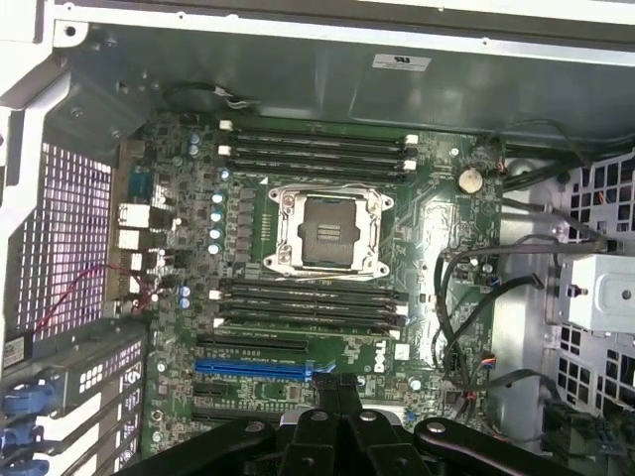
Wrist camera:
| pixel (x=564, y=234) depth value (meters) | 0.339 |
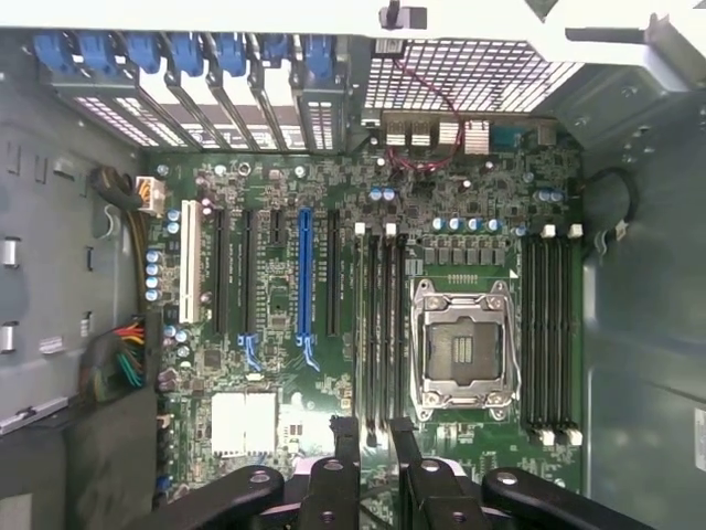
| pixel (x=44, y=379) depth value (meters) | 0.220 |
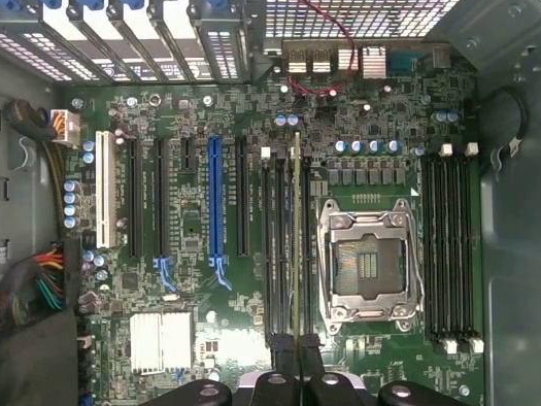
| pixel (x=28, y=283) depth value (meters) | 0.253 |
